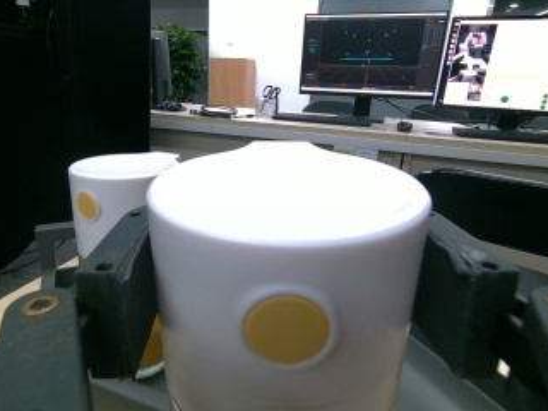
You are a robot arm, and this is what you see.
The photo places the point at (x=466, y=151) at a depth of 1.43 m.
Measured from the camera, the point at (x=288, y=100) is 3.79 m away.
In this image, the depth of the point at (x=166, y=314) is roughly 0.08 m.
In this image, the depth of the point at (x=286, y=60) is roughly 3.69 m.
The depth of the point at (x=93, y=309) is 0.07 m.
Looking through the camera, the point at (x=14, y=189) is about 1.36 m away.
